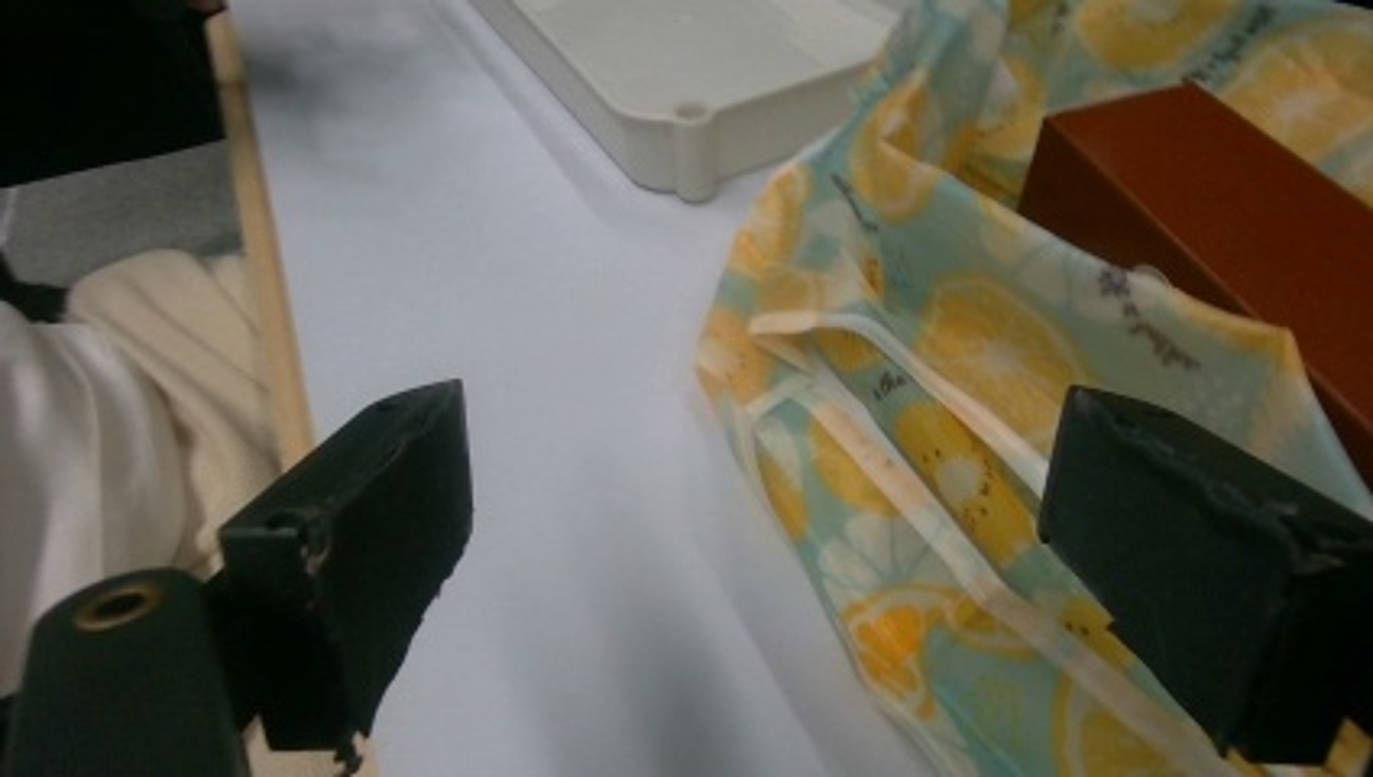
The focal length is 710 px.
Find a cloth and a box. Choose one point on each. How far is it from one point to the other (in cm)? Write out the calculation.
Cloth: pixel (905, 403), depth ≈ 18.9 cm
Box: pixel (1232, 228), depth ≈ 17.6 cm
Gap across the image ≈ 9.1 cm
Depth gap = 18.9 − 17.6 = 1.3 cm
Total distance = √(gap across the image² + depth gap²) = √(9.1² + 1.3²) = 9.2 cm
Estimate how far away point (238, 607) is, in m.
0.063
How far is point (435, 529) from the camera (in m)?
0.083
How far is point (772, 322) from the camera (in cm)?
21.3
